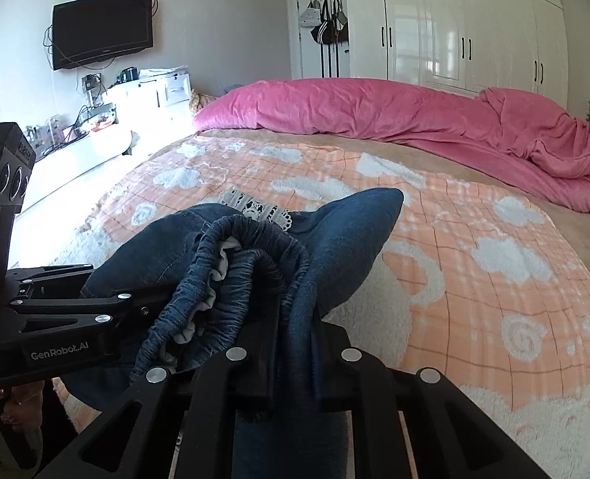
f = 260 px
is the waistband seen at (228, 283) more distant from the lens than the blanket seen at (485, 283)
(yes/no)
no
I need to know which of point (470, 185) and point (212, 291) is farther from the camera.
point (470, 185)
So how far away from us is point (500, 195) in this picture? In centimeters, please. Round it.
approximately 40 centimeters
